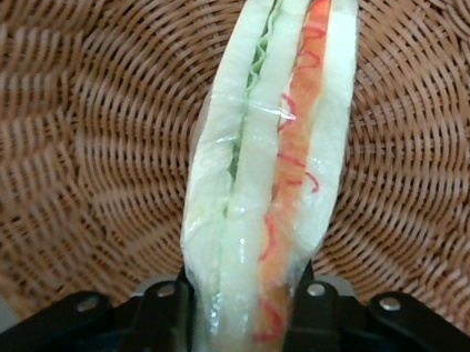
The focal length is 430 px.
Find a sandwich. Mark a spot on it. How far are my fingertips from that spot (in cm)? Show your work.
Where the fingertips would meet: at (254, 257), depth ≈ 16.3 cm
Sandwich: at (267, 180), depth ≈ 14.1 cm
Ahead = object depth - fingertip depth = 14.1 - 16.3 = -2.2 cm
Right of the fingertips ≈ 0.6 cm
Down from the fingertips ≈ -3.2 cm
Total distance = sqrt(ahead^2 + right^2 + down^2) = sqrt((-2.2)^2 + 0.6^2 + (-3.2)^2) = 3.9 cm
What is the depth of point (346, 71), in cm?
16.4
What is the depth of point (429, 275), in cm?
23.5
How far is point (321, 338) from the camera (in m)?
0.091
